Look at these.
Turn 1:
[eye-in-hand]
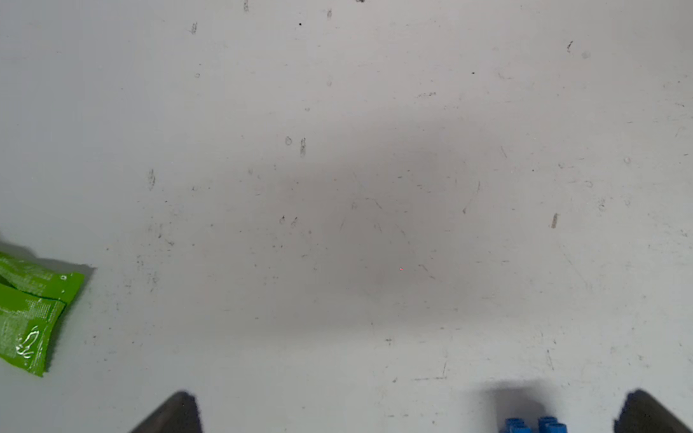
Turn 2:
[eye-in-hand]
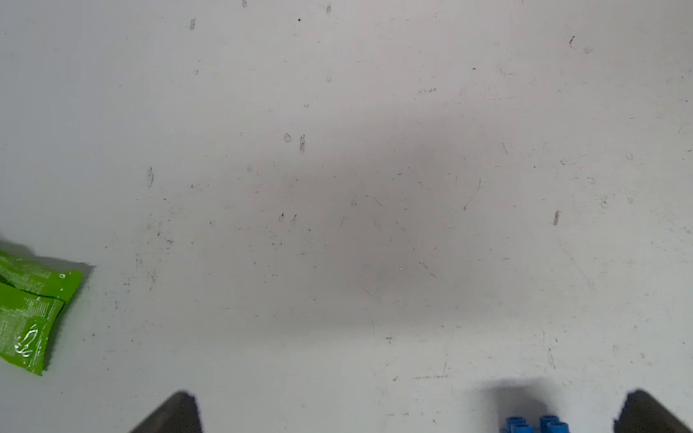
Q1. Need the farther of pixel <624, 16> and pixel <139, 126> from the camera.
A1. Pixel <139, 126>.

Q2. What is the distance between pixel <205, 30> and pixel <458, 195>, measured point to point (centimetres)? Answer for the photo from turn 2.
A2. 21cm.

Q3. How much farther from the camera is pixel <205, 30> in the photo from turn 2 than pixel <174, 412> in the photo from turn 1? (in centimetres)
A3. 21cm.

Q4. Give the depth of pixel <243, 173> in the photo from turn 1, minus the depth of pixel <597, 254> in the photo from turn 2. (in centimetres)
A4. 6cm.

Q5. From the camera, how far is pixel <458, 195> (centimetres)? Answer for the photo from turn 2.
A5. 24cm.

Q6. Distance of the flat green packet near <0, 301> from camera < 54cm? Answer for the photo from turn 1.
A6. Yep.

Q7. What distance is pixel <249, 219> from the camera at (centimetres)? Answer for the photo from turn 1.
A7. 27cm.

